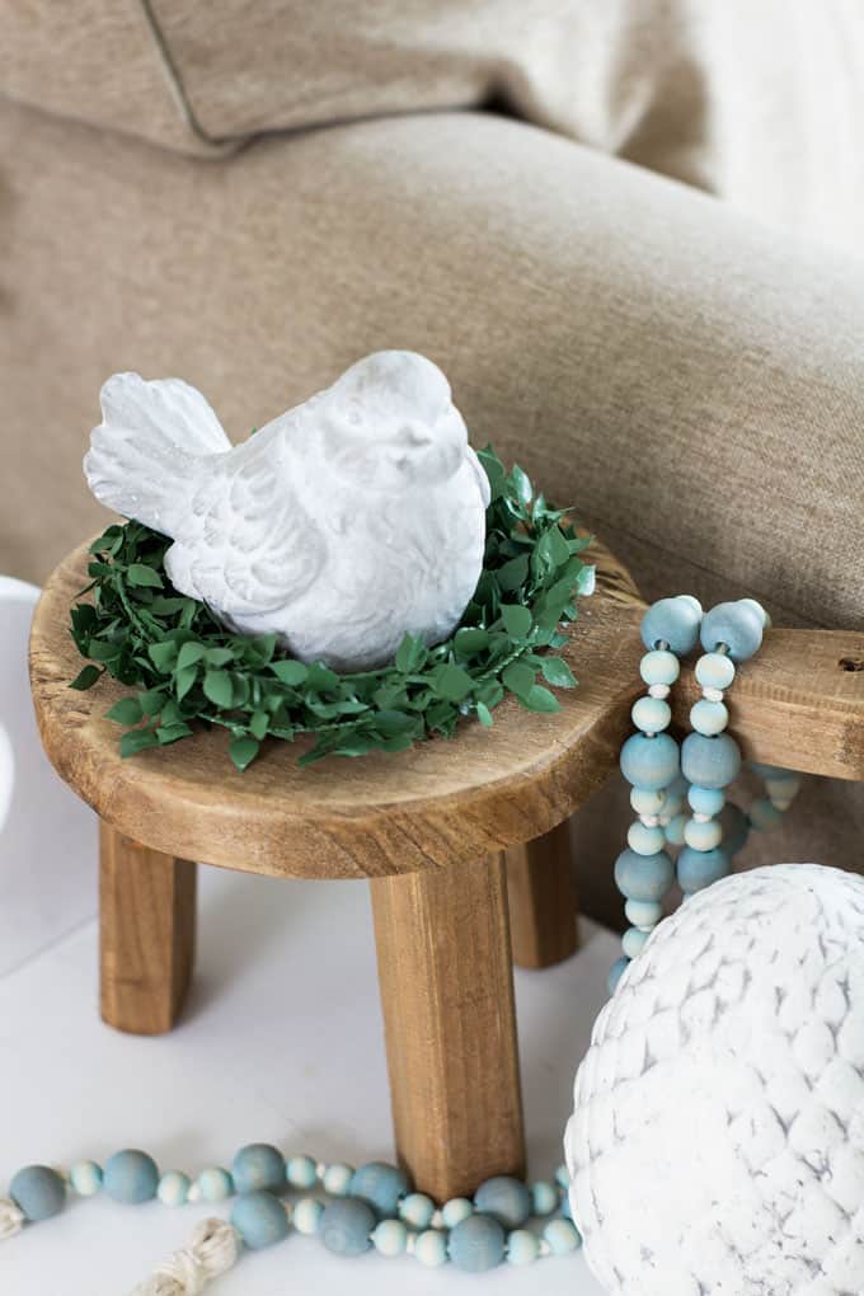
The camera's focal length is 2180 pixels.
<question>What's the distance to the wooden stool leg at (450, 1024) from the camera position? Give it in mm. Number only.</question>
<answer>767</answer>
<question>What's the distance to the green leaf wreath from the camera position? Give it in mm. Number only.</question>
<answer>705</answer>
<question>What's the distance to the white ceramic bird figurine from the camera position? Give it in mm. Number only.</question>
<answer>700</answer>
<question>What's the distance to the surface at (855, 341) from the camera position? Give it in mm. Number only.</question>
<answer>822</answer>
